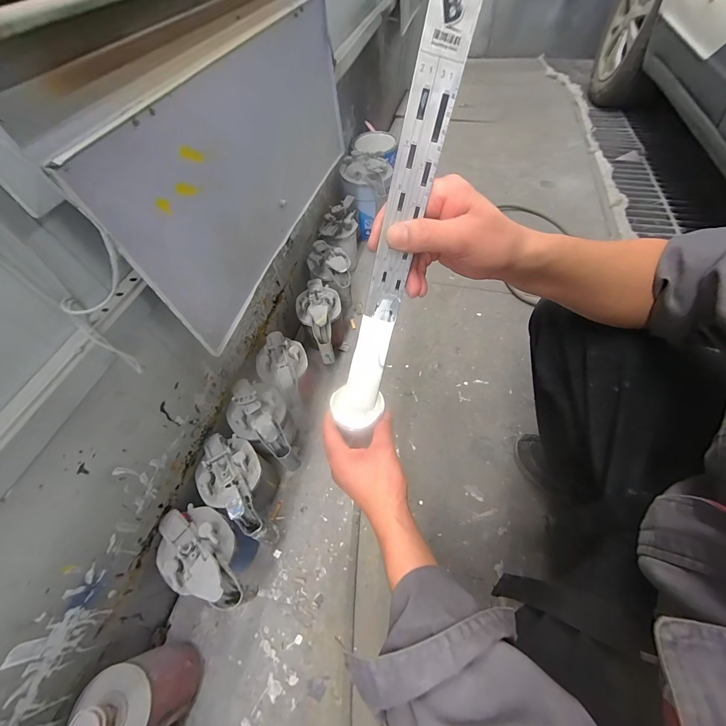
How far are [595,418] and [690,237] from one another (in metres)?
0.218

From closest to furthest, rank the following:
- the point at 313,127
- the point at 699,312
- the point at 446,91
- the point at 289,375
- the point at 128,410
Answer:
the point at 446,91, the point at 699,312, the point at 128,410, the point at 289,375, the point at 313,127

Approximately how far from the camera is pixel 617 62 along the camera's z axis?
1.635 m

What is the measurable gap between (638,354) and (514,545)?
0.424 m

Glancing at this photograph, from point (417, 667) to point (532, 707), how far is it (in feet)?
0.259

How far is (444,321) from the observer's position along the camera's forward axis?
89.2 cm

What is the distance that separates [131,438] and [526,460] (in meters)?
0.712

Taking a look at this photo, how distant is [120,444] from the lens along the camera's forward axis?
413 millimetres

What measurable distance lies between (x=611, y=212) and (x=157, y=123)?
142.1 centimetres

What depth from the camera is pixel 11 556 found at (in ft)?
0.995

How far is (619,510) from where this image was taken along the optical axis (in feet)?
1.167

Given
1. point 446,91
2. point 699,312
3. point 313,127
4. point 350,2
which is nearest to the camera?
point 446,91

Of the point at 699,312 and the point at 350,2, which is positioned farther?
the point at 350,2

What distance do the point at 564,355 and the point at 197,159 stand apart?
52.2 cm

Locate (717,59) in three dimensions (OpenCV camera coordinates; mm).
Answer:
(1011, -867, 885)

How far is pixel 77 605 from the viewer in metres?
0.389

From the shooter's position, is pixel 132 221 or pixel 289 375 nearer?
pixel 132 221

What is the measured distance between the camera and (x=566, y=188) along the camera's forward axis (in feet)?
4.168

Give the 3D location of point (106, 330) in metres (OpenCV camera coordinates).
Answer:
(-0.276, -0.035, 0.333)

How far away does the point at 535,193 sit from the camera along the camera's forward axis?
124.1 cm

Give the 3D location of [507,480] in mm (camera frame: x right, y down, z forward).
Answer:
(308, 251, 659)

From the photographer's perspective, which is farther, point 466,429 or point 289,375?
point 466,429

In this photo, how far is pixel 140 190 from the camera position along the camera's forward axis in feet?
1.015
